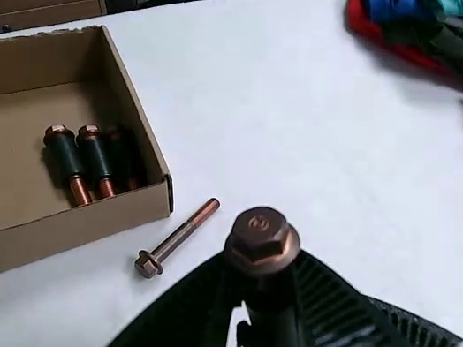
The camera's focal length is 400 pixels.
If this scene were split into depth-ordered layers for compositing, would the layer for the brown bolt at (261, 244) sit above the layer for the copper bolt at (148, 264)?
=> yes
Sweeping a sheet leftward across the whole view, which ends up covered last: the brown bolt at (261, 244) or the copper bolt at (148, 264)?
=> the copper bolt
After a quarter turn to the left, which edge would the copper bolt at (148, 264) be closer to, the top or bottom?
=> bottom
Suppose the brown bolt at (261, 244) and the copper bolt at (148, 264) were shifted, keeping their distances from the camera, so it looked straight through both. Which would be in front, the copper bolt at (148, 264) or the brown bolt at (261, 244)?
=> the brown bolt
